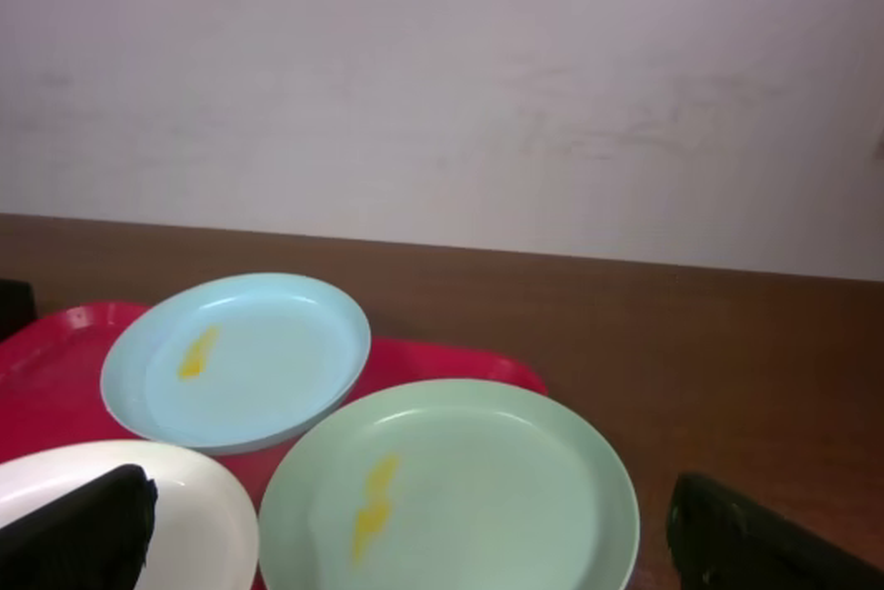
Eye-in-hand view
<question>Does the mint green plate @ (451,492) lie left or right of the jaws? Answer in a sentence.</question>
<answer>To grasp the mint green plate @ (451,492), the jaws have to slide right.</answer>
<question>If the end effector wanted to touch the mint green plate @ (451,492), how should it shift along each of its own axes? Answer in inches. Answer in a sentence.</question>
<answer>It's 0.9 in to the right, 6.0 in down and 6.1 in forward in the gripper's frame.</answer>
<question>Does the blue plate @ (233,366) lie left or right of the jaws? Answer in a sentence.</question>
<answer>To grasp the blue plate @ (233,366), the jaws have to slide left.</answer>
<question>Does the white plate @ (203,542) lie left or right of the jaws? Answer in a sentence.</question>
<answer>To grasp the white plate @ (203,542), the jaws have to slide left.</answer>
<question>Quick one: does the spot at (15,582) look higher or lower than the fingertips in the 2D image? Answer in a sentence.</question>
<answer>The spot at (15,582) is lower in the 2D image.</answer>
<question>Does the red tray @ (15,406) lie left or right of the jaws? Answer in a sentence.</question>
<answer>To grasp the red tray @ (15,406), the jaws have to slide left.</answer>
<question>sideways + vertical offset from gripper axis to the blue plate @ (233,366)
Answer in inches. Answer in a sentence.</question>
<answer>The gripper should go 5.2 in to the left and 5.6 in down.</answer>
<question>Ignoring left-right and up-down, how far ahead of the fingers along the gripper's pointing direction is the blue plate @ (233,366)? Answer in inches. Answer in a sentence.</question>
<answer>The gripper's remaining advance to be level with the blue plate @ (233,366) is 10.6 in.</answer>
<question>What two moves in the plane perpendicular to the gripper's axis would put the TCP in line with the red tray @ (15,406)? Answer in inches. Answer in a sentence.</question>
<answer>Move the gripper 10.9 in to the left and 6.1 in down.</answer>
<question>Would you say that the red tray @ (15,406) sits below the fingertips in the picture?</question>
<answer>No.</answer>
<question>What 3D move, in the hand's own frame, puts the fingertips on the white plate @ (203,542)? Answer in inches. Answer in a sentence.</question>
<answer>Move 4.1 in to the left, 6.2 in down and 4.9 in forward.</answer>
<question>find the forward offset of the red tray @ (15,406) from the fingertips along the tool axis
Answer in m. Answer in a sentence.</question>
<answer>The red tray @ (15,406) lies ahead of the gripper tips, along the gripper axis, by 0.235 m.</answer>
